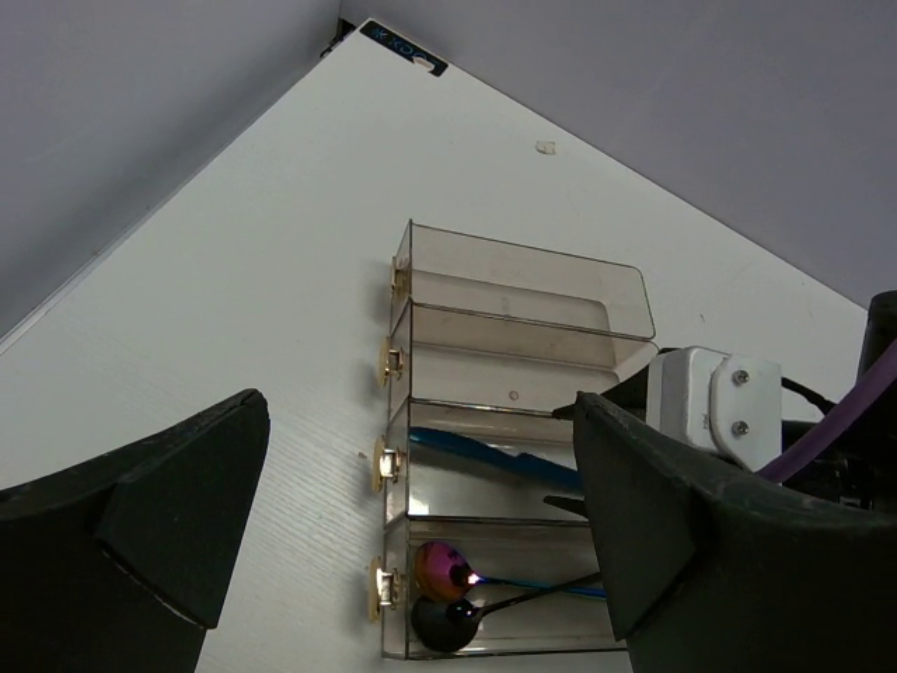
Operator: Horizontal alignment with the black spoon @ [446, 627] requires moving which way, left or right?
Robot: right
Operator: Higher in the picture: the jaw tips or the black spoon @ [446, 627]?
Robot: the jaw tips
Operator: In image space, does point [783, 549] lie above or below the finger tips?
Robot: below
